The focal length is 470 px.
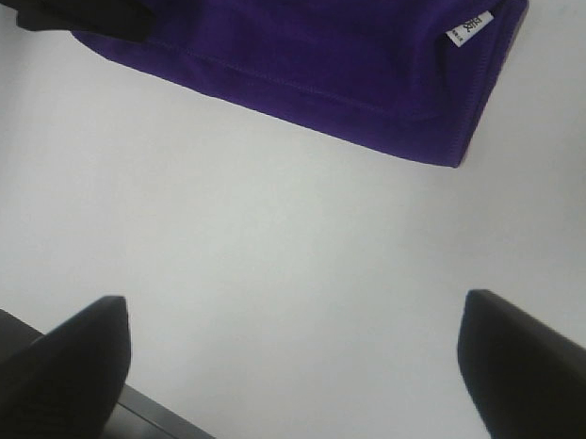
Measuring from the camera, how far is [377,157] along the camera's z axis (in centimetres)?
32.1

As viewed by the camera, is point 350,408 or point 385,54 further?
point 350,408

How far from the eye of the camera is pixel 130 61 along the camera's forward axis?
367 mm

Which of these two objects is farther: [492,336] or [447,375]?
[447,375]

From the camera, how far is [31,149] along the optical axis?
435 mm

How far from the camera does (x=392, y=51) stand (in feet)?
0.94

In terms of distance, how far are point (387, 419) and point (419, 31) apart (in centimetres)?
27.0

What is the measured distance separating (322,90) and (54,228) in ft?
0.96

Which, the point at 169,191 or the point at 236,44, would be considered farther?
the point at 169,191

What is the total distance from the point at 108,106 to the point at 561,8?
0.33m

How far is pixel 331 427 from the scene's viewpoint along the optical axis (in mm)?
372

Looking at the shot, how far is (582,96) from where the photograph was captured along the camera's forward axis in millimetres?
278

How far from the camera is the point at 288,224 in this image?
0.35m

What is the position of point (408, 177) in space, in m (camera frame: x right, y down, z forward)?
(0.078, -0.028, 0.317)

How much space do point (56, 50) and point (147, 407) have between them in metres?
0.32

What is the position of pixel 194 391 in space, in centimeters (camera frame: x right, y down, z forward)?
(-8.5, 14.8, 41.3)

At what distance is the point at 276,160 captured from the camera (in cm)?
34.4

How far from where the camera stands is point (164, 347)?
418 millimetres

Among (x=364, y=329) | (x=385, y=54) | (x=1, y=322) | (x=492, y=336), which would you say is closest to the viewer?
(x=492, y=336)

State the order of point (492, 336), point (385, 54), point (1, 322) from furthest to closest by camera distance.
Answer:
point (1, 322), point (385, 54), point (492, 336)

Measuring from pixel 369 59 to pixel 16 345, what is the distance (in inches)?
17.00

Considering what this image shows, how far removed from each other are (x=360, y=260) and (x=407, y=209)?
0.05 metres

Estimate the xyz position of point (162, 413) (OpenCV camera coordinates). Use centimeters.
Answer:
(-11.6, 17.2, 42.9)
